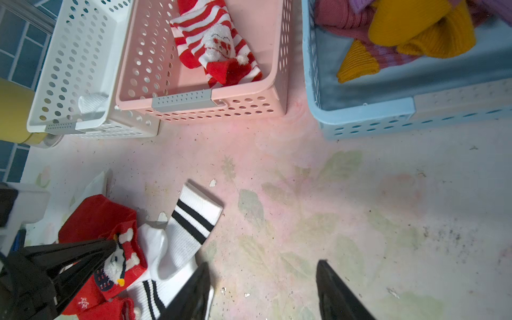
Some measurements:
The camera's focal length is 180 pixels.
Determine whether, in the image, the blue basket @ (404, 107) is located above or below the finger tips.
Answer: Above
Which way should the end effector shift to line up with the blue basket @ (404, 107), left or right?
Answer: Right
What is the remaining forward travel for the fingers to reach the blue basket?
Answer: 0.062 m
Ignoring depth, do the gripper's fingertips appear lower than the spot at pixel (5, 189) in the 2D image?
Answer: Yes
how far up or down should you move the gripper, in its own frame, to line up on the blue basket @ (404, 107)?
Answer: 0.067 m up
